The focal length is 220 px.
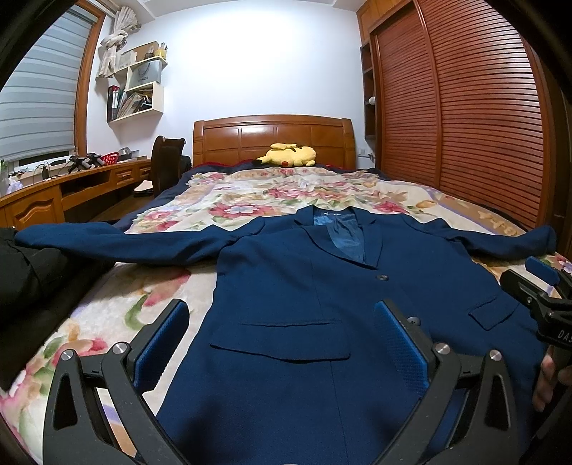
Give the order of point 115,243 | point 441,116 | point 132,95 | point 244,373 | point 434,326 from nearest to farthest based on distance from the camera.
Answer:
point 244,373 → point 434,326 → point 115,243 → point 441,116 → point 132,95

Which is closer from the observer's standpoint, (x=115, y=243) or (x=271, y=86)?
(x=115, y=243)

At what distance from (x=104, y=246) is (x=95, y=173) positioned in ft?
3.720

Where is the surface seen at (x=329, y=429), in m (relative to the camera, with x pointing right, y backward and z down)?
(0.031, -0.101, 0.120)

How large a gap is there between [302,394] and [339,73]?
2.109 m

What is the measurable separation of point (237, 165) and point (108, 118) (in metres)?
1.260

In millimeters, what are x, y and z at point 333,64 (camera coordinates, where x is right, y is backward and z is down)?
(459, -1417, -1534)

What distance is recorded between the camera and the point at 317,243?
38.6 cm

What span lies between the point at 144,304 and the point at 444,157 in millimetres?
1221

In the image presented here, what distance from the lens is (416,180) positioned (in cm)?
105.7

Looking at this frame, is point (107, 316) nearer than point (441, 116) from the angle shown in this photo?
Yes

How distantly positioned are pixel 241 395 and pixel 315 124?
1.815 metres

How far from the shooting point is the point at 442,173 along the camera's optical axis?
2.728 ft

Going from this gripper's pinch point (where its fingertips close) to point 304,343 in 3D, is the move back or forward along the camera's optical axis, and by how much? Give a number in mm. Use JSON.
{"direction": "forward", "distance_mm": 44}

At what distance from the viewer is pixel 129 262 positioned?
0.848 feet

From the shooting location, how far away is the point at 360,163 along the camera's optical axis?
1.732 meters

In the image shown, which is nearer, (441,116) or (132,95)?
(441,116)

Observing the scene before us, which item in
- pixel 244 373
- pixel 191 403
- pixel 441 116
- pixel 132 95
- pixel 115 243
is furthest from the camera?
pixel 132 95

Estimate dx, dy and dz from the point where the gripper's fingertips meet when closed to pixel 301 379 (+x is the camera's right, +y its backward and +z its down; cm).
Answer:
(1.6, -1.1, 6.8)

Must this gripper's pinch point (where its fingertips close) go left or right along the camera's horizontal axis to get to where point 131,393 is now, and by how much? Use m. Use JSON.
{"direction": "left", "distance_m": 0.045}

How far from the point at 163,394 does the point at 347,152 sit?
1.849 m

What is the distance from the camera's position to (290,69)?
1.423 metres

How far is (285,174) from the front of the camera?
1.337m

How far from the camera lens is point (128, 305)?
0.225 meters

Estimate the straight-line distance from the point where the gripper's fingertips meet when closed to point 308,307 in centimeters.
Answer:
10.3

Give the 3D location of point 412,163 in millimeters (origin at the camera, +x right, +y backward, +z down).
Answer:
(772, -1065, -458)

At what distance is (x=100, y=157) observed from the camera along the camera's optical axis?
1.044 metres
